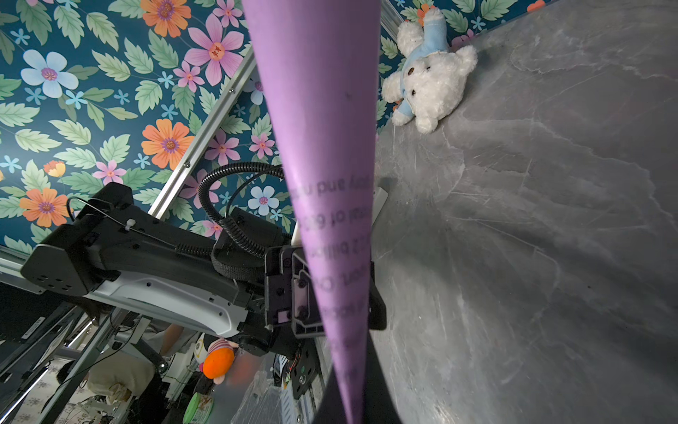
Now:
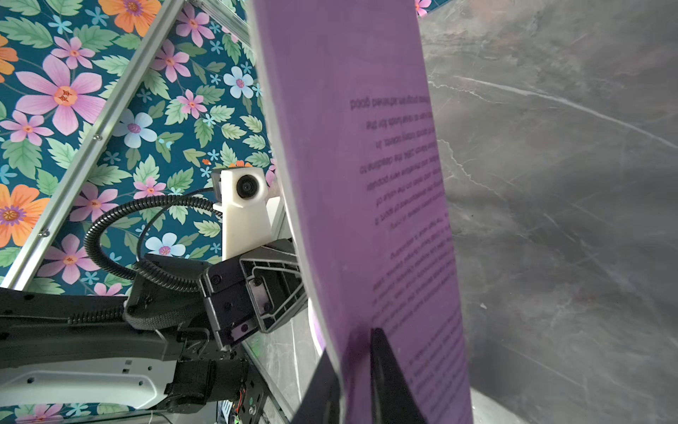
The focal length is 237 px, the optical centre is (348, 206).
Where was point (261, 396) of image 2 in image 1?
[312, 371]
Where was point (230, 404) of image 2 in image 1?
[285, 359]
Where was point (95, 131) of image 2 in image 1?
[231, 85]
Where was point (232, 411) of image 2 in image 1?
[286, 366]
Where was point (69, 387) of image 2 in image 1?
[173, 298]
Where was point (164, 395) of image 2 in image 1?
[237, 331]
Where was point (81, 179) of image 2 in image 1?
[216, 125]
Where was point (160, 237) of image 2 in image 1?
[262, 188]
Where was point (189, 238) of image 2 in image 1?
[283, 195]
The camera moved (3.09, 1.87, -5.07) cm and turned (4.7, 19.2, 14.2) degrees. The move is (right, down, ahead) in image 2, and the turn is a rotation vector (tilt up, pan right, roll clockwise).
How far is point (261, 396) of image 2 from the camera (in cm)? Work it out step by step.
Match in image 1: (312, 371)
Lens distortion: small, but non-square pixels can throw off triangulation
Depth by eye ≈ 41.2 cm
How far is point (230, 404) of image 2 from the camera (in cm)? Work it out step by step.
Match in image 1: (285, 359)
Lens distortion: small, but non-square pixels can throw off triangulation
Depth by eye ≈ 45.2 cm
